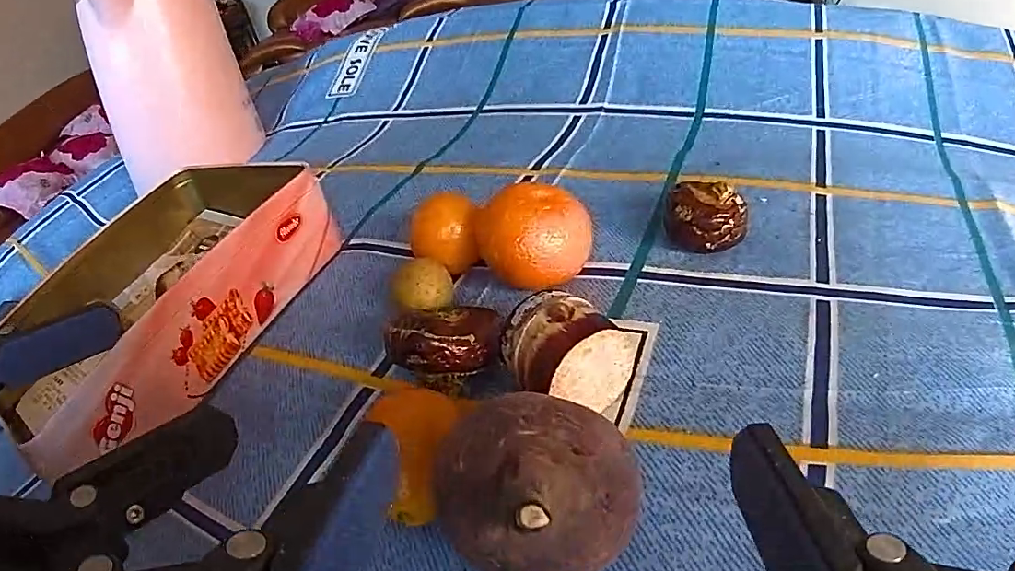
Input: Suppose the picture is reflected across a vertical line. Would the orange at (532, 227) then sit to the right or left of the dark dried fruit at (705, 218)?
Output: right
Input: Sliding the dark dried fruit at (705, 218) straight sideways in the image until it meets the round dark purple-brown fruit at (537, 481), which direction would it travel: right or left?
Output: left
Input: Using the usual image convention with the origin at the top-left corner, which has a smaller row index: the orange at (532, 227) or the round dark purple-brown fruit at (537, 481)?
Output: the orange
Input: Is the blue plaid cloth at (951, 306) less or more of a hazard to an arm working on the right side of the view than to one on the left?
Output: more
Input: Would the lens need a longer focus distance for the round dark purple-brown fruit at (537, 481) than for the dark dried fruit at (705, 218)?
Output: no
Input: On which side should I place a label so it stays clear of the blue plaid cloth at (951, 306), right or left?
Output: left
